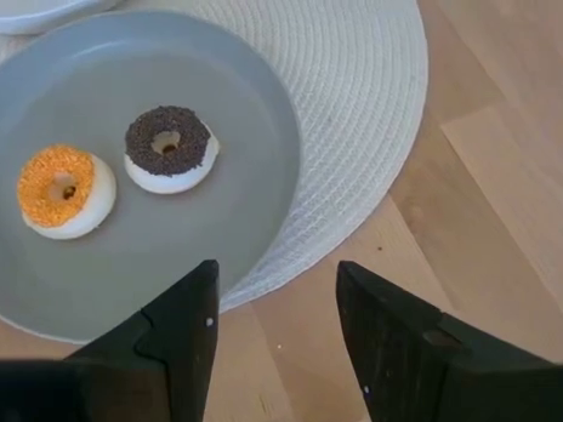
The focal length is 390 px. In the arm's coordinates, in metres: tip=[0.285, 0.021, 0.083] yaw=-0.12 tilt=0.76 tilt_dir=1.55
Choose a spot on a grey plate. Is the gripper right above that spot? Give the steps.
Grey plate: pixel (4, 231)
Where the gripper would land: (286, 327)
Offset right in the image ≈ -0.151 m
Offset up in the image ≈ 0.049 m
Image right, in the arm's axes = (cos(yaw), sin(yaw)) = (cos(-0.12), sin(-0.12)) = (0.993, -0.120)
Image up, in the arm's axes = (-sin(yaw), cos(yaw)) = (0.120, 0.993)
Move = offset right × image right + offset up × image up = -0.151 × (0.993, -0.120) + 0.049 × (0.120, 0.993) = (-0.144, 0.067) m
New position = tip + move = (0.285, 0.021) + (-0.144, 0.067) = (0.141, 0.088) m
Distance to move = √((-0.144)² + 0.067²) = 0.159 m
Lined up (within 0.02 m)? 0.159 ≥ 0.02, so no
